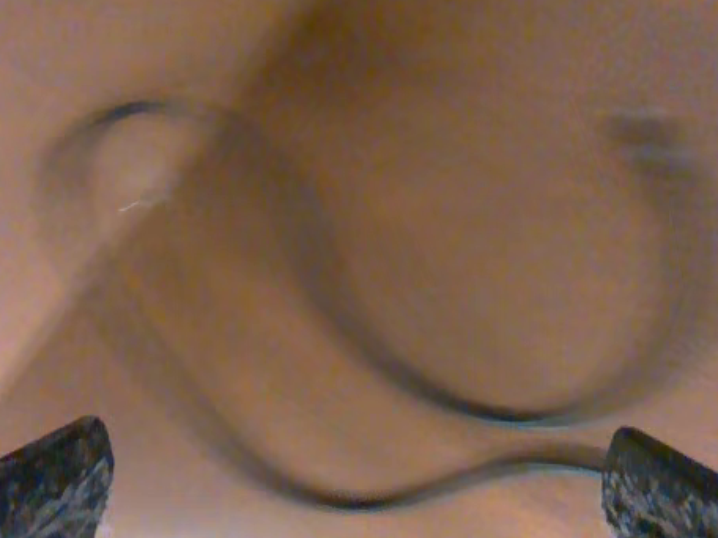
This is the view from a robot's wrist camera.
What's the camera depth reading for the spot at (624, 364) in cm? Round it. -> 26
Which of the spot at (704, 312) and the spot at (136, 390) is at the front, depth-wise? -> spot at (704, 312)
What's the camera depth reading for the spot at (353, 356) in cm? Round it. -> 30
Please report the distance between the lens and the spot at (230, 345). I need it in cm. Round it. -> 32
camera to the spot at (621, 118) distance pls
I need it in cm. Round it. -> 30
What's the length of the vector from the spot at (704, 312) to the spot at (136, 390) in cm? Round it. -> 34
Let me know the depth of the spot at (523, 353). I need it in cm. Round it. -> 28
